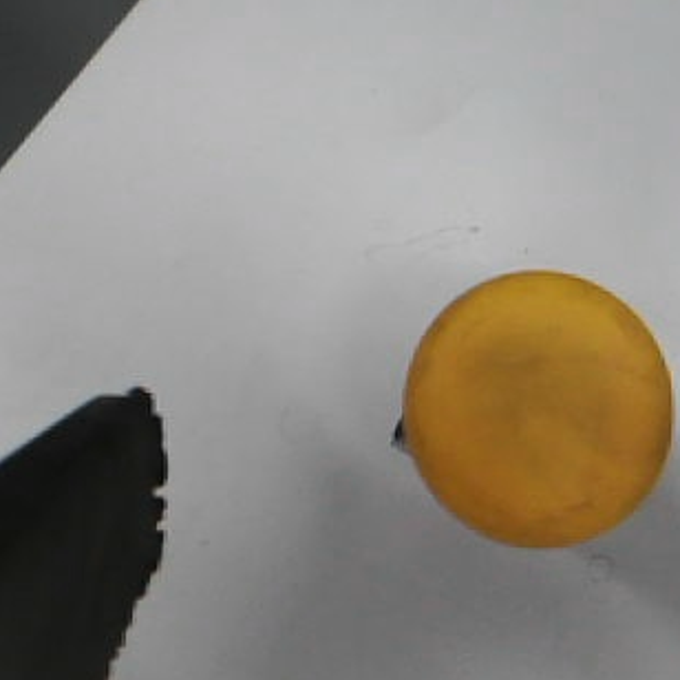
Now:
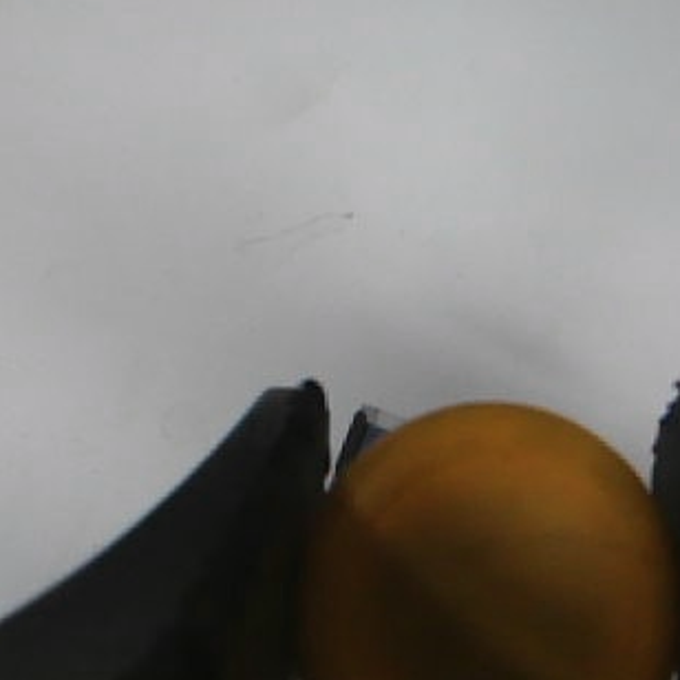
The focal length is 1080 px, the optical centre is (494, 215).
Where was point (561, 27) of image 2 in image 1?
out of view
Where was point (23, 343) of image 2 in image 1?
[146, 331]
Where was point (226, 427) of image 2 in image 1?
[342, 429]
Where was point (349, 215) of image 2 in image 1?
[476, 228]
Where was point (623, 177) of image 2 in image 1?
out of view
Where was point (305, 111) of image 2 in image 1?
[438, 124]
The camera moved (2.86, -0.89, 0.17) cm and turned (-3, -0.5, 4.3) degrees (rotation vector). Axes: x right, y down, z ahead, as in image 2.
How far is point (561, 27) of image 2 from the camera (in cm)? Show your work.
Same point in image 1: out of view, so can't triangulate
Depth by eye ≈ 23.8 cm
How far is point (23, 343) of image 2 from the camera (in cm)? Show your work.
Same point in image 1: (146, 331)
Lens distortion: small
Corrected for the turn = (146, 331) rotated by (3, 0.5, -4.3) degrees = (166, 299)
Shift in x = 166 − 23 = 143 px
Pixels from centre = 166 − 494 = -328 px
Depth = (focal length × move right − pixels from centre × move ahead) ÷ shift = (1080 × 2.86 − (-328) × 0.17) ÷ 143 = (3088.8 − (-55.76)) ÷ 143 = 3144.56 ÷ 143 = 22.0 cm
